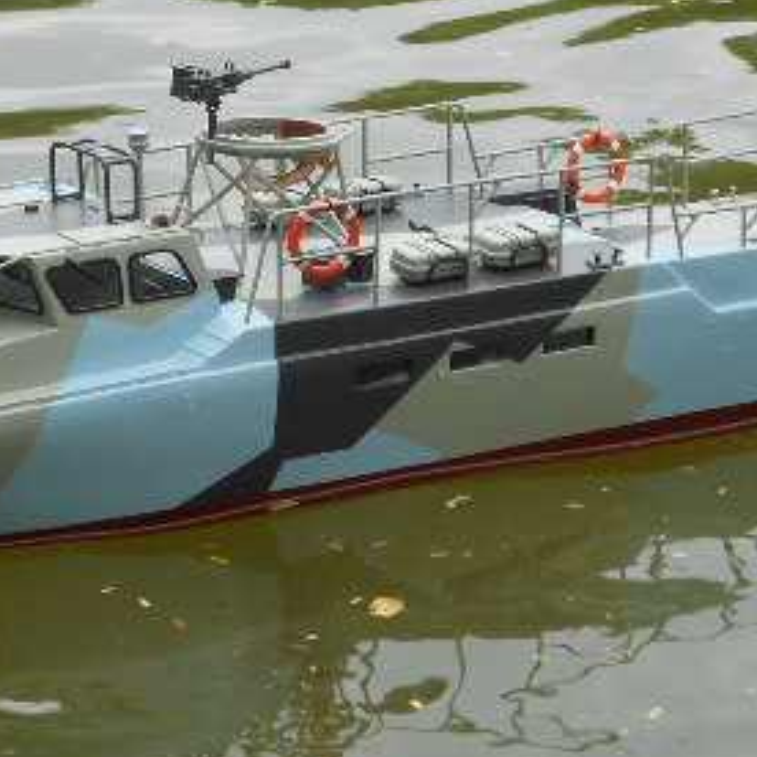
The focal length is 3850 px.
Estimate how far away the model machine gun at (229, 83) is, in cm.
294.5
